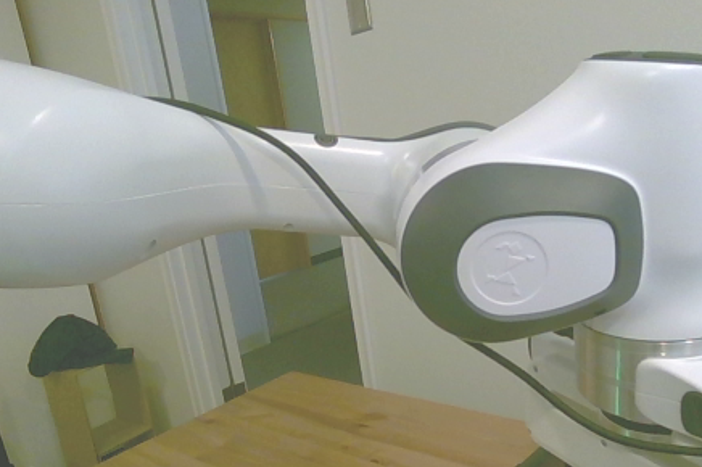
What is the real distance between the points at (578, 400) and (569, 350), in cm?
3.3
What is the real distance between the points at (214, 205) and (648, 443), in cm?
27.9
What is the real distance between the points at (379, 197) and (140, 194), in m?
0.14
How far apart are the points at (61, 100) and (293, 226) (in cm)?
14.9
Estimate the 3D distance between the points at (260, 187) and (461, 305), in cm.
15.8
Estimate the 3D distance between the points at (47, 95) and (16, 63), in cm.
3.0
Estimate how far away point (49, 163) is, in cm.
26.3
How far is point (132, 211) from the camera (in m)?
0.30
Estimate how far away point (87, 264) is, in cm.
29.6
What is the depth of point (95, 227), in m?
0.29
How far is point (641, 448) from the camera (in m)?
0.36
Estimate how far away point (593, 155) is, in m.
0.28
